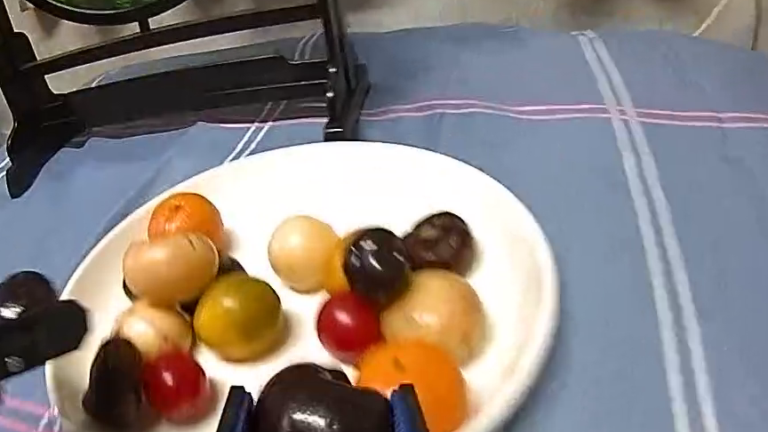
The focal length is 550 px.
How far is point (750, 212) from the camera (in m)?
0.254
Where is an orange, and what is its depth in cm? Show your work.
Pixel: (423, 366)
Opposite edges: (371, 347), (467, 413)
Apparent size = √((467 - 371)² + (413 - 347)²) = 116 px
Real size ≈ 4.5 cm
Distance = focal length × real size / apparent size = 550 × 4.5 / 116 = 21.3 cm
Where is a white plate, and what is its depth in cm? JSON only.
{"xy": [349, 186], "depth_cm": 34.4}
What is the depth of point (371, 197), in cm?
33.5
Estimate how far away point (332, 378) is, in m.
0.123
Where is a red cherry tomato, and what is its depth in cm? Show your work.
Pixel: (349, 326)
Opposite edges: (323, 345), (371, 304)
Apparent size = √((371 - 323)² + (345 - 304)²) = 63 px
Real size ≈ 2.8 cm
Distance = focal length × real size / apparent size = 550 × 2.8 / 63 = 24.4 cm
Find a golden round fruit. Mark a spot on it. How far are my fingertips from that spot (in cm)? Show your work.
Where the fingertips would meet: pixel (330, 413), depth ≈ 12.9 cm
Golden round fruit: pixel (241, 310), depth ≈ 24.7 cm
Forward = object depth - fingertip depth = 24.7 - 12.9 = 11.8 cm
Right of the fingertips ≈ -4.0 cm
Down from the fingertips ≈ -1.5 cm
Distance = √(forward² + right² + down²) = √(11.8² + (-4.0)² + (-1.5)²) = 12.5 cm
